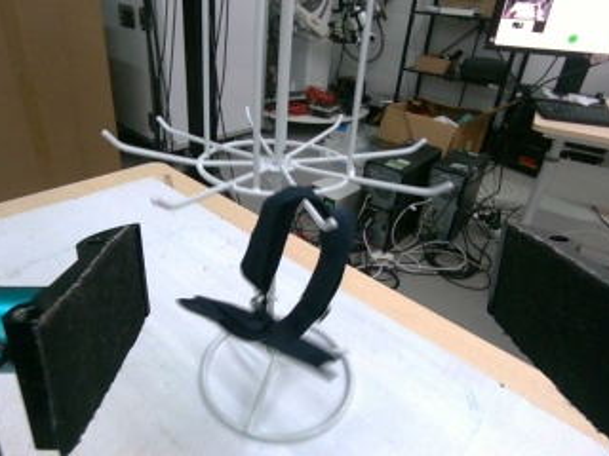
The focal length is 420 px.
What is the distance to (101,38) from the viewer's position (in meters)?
1.785

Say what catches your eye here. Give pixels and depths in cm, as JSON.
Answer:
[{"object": "black strap", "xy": [290, 276], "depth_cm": 49.4}]

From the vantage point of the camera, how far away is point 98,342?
7.1cm

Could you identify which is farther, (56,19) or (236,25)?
(236,25)

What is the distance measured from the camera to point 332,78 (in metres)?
3.309

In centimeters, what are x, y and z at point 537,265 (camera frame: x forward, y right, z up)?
(8.7, 4.7, -0.8)

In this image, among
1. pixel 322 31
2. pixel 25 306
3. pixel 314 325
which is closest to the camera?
pixel 25 306

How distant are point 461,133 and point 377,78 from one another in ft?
3.870

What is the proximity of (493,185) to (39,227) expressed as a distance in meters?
2.357

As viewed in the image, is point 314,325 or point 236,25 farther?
point 236,25

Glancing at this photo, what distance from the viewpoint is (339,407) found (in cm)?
34.6

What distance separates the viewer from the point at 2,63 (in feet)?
5.112

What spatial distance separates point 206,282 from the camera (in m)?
0.474

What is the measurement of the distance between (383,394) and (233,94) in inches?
91.64

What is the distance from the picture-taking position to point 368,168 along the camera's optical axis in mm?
1647

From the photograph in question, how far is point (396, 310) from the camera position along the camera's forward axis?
49.1cm

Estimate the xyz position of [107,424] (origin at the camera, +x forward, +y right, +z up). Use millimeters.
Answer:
(312, -154, -154)

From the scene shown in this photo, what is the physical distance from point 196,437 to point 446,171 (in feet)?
5.133
